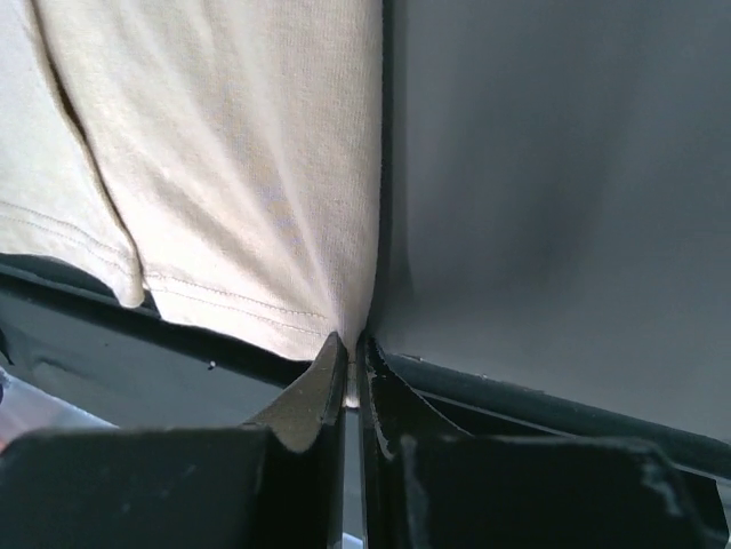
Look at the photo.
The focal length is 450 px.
what's the real distance the spot at x=492, y=42 to the spot at x=595, y=299
Use a full sentence.
=> Taking depth into account, the spot at x=492, y=42 and the spot at x=595, y=299 are 2.4 inches apart.
what's the real distance the tan cloth at x=229, y=160 to the spot at x=190, y=315
Use a full sentence.
=> Taking depth into account, the tan cloth at x=229, y=160 and the spot at x=190, y=315 are 3.1 inches apart.
what's the real distance the spot at x=355, y=114 to the spot at x=334, y=275
Use a full sentence.
=> Taking depth into account, the spot at x=355, y=114 and the spot at x=334, y=275 are 1.8 inches apart.
what's the real distance the spot at x=472, y=54 to the spot at x=115, y=98
Use a full sentence.
=> Taking depth into account, the spot at x=472, y=54 and the spot at x=115, y=98 are 4.2 inches apart.
Does the tan cloth at x=229, y=160 appear closer to the camera than the spot at x=472, y=54 in this picture?
=> no
